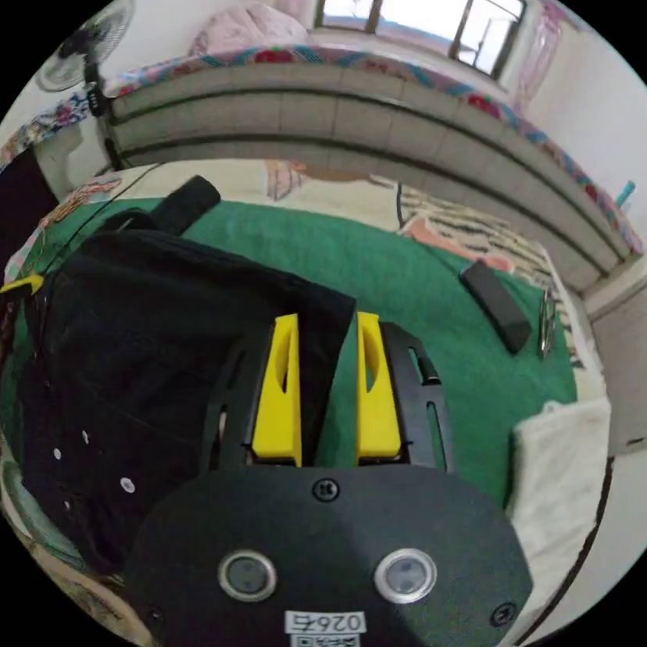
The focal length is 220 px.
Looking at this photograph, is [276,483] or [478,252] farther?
[478,252]

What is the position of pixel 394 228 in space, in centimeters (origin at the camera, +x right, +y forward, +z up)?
(14.4, 40.7, 19.3)

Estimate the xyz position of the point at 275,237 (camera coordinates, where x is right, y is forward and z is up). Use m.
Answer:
(-0.081, 0.347, 0.144)

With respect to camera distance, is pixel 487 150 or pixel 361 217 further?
pixel 487 150

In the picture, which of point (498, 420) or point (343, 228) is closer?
point (498, 420)

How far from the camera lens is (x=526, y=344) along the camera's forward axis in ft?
1.014

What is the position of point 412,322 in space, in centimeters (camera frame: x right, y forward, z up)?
(13.1, 30.5, 0.2)

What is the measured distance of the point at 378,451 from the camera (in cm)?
6.0

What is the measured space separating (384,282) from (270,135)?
0.965 metres

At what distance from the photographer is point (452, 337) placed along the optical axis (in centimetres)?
30.2

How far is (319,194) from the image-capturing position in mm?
435

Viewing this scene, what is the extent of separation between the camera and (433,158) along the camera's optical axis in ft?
2.388

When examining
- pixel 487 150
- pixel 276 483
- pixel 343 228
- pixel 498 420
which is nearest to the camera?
pixel 276 483

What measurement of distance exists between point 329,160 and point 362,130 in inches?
8.31

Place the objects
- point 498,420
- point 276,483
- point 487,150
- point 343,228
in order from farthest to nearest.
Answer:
point 487,150 → point 343,228 → point 498,420 → point 276,483

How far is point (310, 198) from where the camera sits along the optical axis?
0.427 metres

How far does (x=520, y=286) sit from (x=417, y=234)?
0.262 meters

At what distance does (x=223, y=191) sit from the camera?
433 millimetres

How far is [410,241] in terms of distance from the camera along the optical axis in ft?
1.203

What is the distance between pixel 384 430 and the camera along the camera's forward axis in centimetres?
6.5

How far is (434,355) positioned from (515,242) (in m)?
0.510

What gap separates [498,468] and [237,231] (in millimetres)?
570

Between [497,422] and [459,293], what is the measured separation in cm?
22.0
